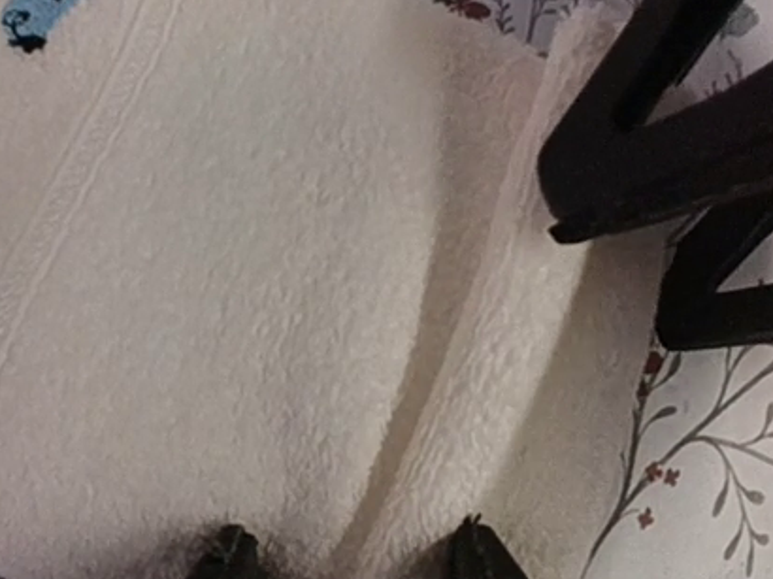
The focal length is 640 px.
Determine whether the cream towel @ (x=148, y=280) lies to the left or right of the gripper fingers in image coordinates.
(A) right
(B) left
Answer:
B
After a forward step of 4 centimeters, would the gripper's fingertips sit short of the cream towel @ (x=148, y=280)?
(A) No
(B) Yes
Answer:
A
